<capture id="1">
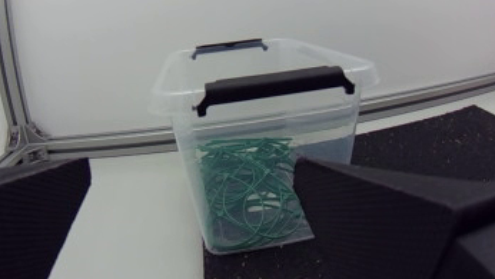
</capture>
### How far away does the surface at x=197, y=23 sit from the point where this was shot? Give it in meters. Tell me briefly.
The depth is 0.565 m.

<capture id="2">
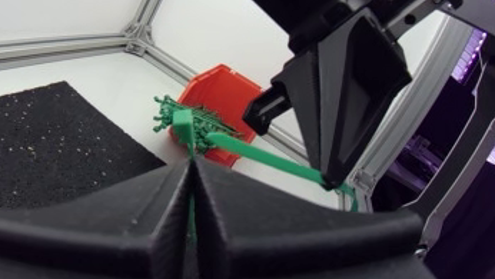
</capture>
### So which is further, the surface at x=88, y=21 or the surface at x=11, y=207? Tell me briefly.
The surface at x=88, y=21, it's more distant.

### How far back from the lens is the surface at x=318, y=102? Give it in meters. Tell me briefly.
I'd say 0.151 m.

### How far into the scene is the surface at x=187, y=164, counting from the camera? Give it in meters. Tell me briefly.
It's 0.101 m away.

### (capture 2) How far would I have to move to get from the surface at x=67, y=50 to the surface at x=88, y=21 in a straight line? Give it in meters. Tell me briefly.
roughly 0.099 m

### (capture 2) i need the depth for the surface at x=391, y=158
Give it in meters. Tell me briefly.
Somewhere near 0.773 m.

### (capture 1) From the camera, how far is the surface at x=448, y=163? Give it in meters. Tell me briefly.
I'd say 0.420 m.

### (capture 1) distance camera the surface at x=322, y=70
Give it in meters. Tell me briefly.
Roughly 0.236 m.

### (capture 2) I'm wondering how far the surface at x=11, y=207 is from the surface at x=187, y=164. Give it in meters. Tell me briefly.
They're about 0.289 m apart.

